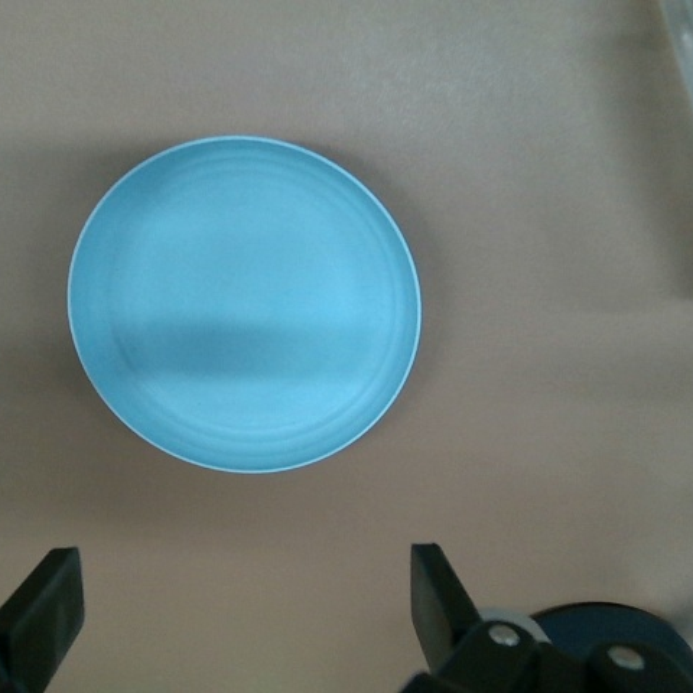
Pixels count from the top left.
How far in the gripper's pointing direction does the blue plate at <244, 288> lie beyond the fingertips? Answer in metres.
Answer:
0.177
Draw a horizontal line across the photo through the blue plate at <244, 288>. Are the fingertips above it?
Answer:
no
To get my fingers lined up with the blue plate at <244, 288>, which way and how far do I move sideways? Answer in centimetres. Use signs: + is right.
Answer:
-1.1
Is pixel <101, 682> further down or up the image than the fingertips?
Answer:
down
